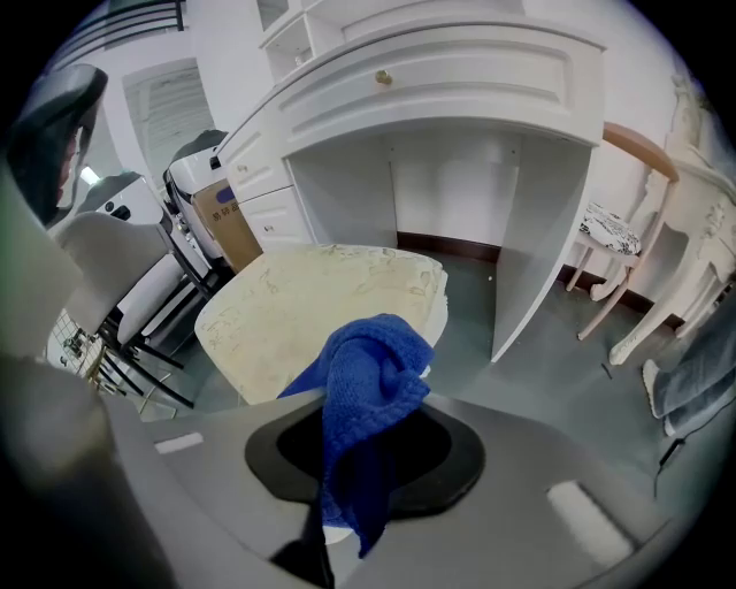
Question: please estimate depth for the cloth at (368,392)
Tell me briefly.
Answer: The scene depth at the cloth at (368,392) is 0.077 m.

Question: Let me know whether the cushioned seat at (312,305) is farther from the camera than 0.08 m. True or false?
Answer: true

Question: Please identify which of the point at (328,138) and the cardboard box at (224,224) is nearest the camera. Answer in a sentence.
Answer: Of the point at (328,138) and the cardboard box at (224,224), nearest the camera position is the point at (328,138).

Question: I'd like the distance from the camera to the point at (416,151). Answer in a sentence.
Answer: The point at (416,151) has a depth from the camera of 0.643 m.

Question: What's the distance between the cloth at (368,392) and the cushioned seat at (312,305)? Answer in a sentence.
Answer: The estimated distance from the cushioned seat at (312,305) to the cloth at (368,392) is 0.125 m.

